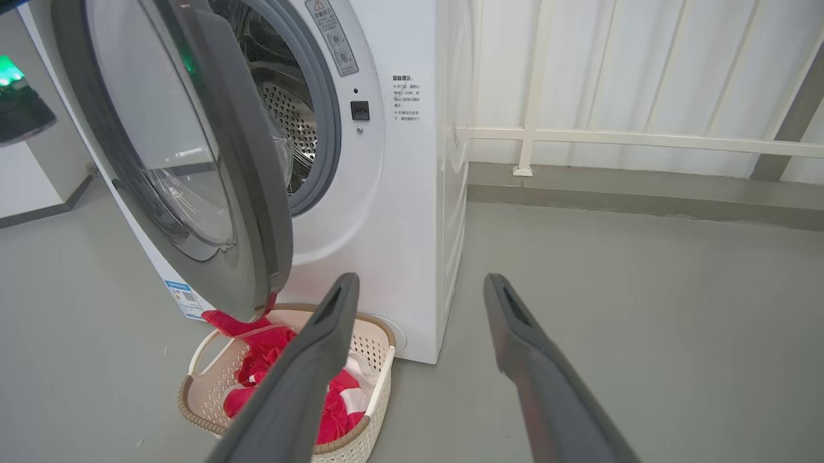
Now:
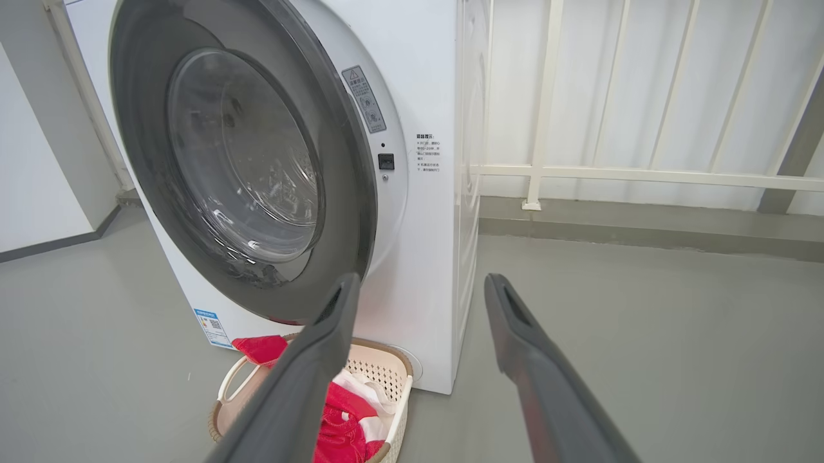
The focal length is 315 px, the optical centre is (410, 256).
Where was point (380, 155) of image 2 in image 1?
[352, 103]
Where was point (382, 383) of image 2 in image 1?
[365, 354]
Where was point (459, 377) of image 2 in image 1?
[445, 347]
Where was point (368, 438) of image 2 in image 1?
[349, 410]
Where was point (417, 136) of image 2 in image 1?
[393, 78]
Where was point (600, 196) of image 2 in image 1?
[594, 162]
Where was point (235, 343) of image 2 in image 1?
[206, 316]
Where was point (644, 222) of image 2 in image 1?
[637, 188]
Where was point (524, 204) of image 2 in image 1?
[515, 170]
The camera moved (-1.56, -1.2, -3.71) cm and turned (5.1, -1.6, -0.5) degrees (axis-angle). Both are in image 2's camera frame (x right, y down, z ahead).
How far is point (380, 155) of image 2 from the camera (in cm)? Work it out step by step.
Same point in image 1: (352, 103)
Lens distortion: small
Without the rotation = (352, 103) rotated by (-5.1, 1.6, 0.5) degrees = (364, 136)
Disparity in y = 136 − 155 = -19 px
Pixels from centre = 136 − 256 = -120 px
Depth = (focal length × move down − pixels from centre × move ahead) / disparity = (315 × (-1.2) − (-120) × (-3.71)) / (-19) = (-378 − 445.2) / (-19) = -823.2 / (-19) = 43.3 cm
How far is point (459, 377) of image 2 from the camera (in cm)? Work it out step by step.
Same point in image 1: (445, 347)
Lens distortion: small
Without the rotation = (445, 347) rotated by (-5.1, 1.6, 0.5) degrees = (454, 379)
Disparity in x = 454 − 459 = -5 px, too small to triangulate
Depth by eye ≈ 67.9 cm
